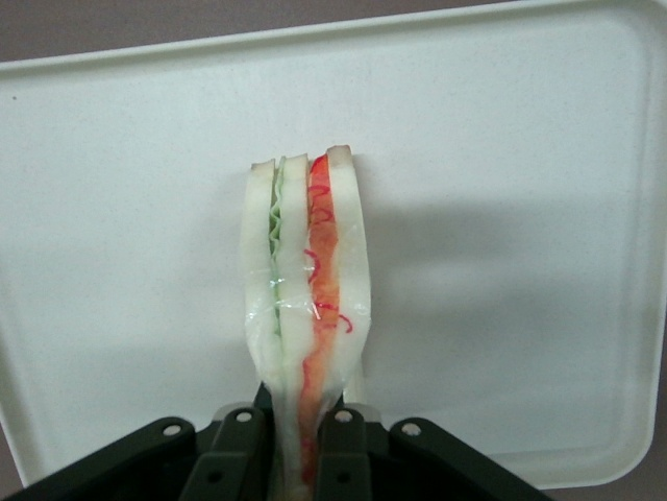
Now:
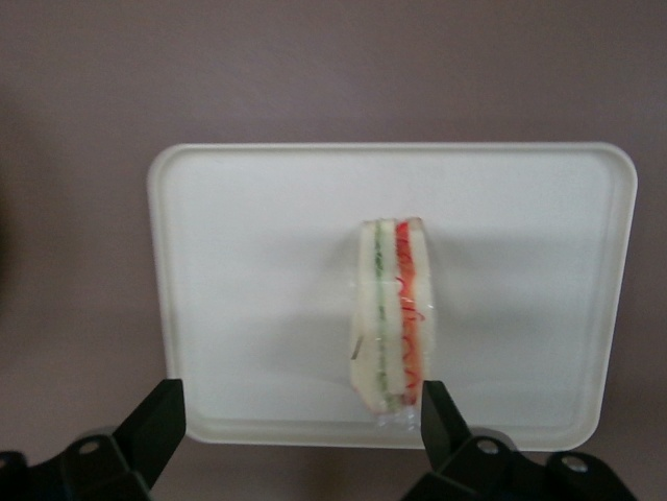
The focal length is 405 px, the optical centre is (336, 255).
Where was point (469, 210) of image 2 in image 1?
[421, 131]
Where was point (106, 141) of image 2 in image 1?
out of view
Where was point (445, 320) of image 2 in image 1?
[405, 311]
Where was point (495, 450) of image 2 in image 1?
on the gripper
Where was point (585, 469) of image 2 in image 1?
on the gripper
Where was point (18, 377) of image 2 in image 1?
out of view
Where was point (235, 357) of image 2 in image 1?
[99, 400]
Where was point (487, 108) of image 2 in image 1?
out of view
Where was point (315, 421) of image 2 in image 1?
hidden
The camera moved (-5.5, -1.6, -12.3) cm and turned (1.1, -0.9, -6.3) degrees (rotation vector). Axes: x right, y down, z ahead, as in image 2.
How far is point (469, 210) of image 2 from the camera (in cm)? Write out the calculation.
In image 1: (421, 131)
Lens distortion: small
With the camera's turn undone = (421, 131) rotated by (-1.1, 0.9, 6.3) degrees = (440, 149)
Shift in y = 149 - 210 = -61 px
Pixels from centre = 149 - 255 = -106 px
Depth = (focal length · move down - pixels from centre · move ahead) / shift = (405 · (-1.6) - (-106) · (-12.3)) / (-61) = (-648 - 1303.8) / (-61) = -1951.8 / (-61) = 32.0 cm
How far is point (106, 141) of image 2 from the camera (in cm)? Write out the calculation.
In image 1: out of view, so can't triangulate
Depth by eye ≈ 32.7 cm
